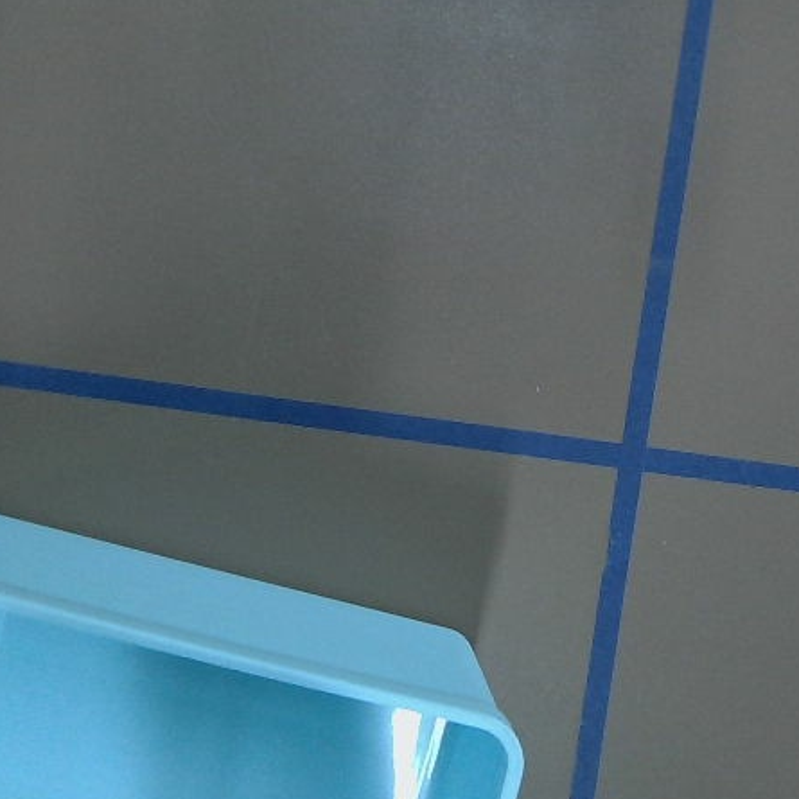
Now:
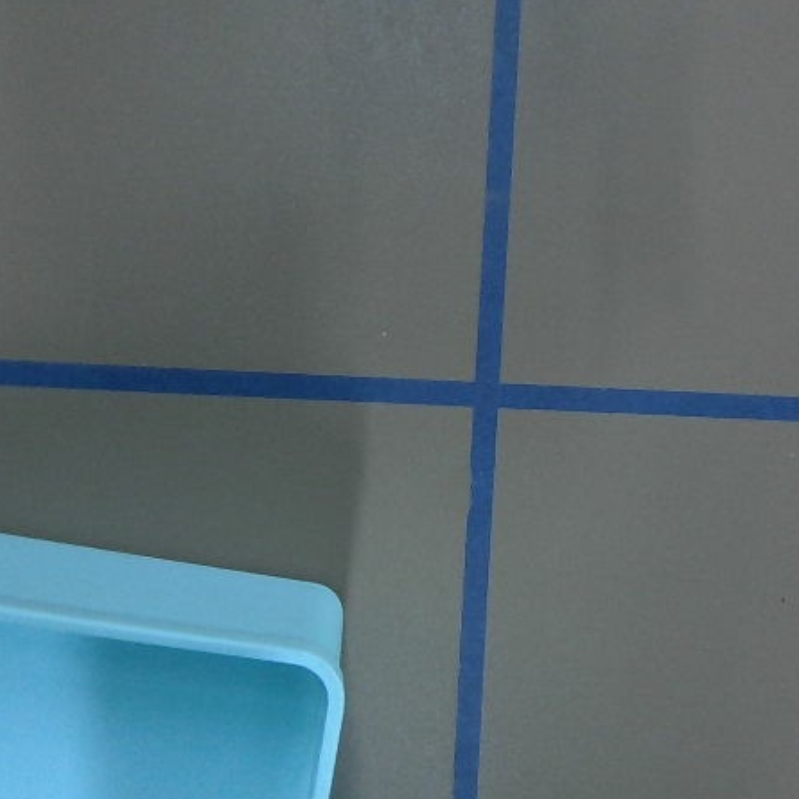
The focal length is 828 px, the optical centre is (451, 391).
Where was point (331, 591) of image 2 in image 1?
[464, 638]
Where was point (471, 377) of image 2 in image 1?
[618, 439]
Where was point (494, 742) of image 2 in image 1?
out of view
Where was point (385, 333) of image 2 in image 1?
[538, 388]
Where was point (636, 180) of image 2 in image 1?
out of view
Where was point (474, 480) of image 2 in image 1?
[613, 540]
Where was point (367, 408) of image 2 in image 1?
[513, 460]
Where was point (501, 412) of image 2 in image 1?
[645, 475]
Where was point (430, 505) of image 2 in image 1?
[566, 561]
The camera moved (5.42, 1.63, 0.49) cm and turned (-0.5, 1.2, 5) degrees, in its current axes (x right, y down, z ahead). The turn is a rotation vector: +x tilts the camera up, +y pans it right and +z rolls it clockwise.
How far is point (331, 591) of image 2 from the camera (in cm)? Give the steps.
Same point in image 1: (464, 638)
Lens distortion: small
With the camera's turn undone = (464, 638) rotated by (0.5, -1.2, -5) degrees = (468, 629)
Shift in x = 468 - 331 = 137 px
Pixels from centre = 468 - 451 = 17 px
Depth = (focal length * move right - pixels from centre * move ahead) / shift = (828 * 5.42 - 17 * 0.49) / 137 = (4487.76 - 8.33) / 137 = 4479.43 / 137 = 32.7 cm
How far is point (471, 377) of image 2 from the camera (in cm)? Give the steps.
Same point in image 1: (618, 439)
Lens distortion: small
With the camera's turn undone = (618, 439) rotated by (0.5, -1.2, -5) degrees = (603, 418)
Shift in x = 603 - 471 = 132 px
Pixels from centre = 603 - 451 = 152 px
Depth = (focal length * move right - pixels from centre * move ahead) / shift = (828 * 5.42 - 152 * 0.49) / 132 = (4487.76 - 74.48) / 132 = 4413.28 / 132 = 33.4 cm
